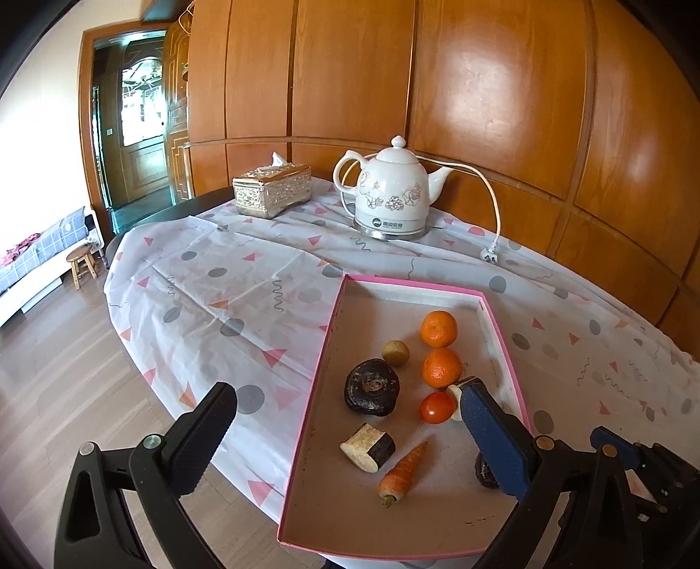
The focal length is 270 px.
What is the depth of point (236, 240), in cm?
47.1
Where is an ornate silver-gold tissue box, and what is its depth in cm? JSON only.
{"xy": [271, 194], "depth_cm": 53.8}
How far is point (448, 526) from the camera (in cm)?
13.7
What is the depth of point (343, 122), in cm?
57.7
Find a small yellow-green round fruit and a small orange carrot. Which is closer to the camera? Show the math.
Small yellow-green round fruit: pixel (395, 352), depth: about 25.0 cm
Small orange carrot: pixel (403, 468), depth: about 16.5 cm
Comparison: 16.5 < 25.0
Answer: small orange carrot
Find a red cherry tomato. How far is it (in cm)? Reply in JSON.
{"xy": [438, 407], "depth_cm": 19.9}
